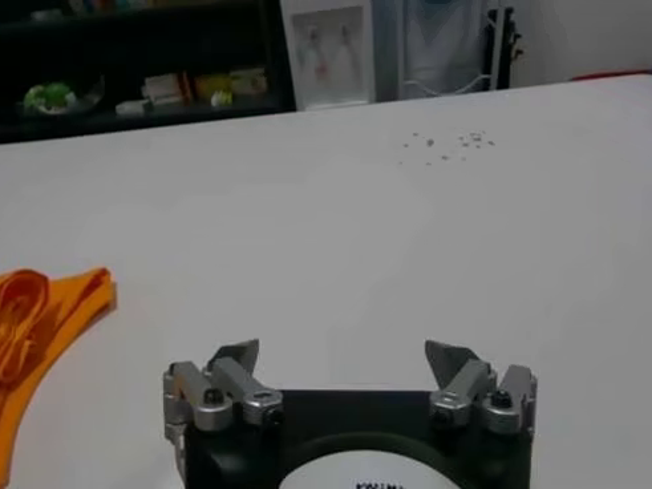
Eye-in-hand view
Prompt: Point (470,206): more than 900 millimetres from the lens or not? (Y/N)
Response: N

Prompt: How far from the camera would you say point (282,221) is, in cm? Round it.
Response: 43

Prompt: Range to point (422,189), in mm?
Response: 444

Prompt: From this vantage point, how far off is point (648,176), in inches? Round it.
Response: 16

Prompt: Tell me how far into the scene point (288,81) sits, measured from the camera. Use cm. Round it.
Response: 181

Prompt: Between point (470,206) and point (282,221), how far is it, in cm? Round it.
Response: 18

